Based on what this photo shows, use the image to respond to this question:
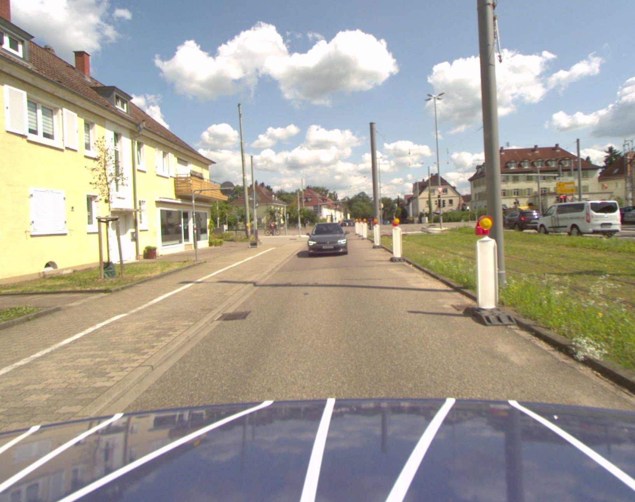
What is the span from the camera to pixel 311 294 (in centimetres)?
825

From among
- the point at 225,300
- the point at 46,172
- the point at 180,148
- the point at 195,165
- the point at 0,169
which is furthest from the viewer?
the point at 195,165

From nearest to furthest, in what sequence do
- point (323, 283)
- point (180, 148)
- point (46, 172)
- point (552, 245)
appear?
point (323, 283) → point (46, 172) → point (552, 245) → point (180, 148)

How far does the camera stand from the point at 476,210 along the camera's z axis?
71.6 metres

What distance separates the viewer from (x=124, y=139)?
1586 centimetres

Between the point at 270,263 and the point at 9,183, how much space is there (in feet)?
27.4

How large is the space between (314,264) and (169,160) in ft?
38.6

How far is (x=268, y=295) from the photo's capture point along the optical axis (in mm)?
8528

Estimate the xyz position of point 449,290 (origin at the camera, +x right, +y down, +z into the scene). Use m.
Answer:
(2.90, 0.83, 7.66)

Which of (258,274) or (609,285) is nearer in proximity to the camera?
(609,285)

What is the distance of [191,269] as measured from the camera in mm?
13252

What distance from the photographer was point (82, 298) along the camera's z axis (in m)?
8.61

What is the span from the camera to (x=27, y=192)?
11.0 m

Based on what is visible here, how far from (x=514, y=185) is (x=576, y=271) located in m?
73.4

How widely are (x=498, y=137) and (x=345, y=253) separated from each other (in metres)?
10.6

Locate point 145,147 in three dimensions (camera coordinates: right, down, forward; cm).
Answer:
(-851, -515, 1763)

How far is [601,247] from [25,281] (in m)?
20.3

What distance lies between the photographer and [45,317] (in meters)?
6.96

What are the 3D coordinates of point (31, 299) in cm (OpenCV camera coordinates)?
(-668, 109, 870)

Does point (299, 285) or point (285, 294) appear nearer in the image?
point (285, 294)

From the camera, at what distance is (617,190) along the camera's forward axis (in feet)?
243

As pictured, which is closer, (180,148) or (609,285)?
(609,285)

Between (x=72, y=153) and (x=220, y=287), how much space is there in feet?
27.0
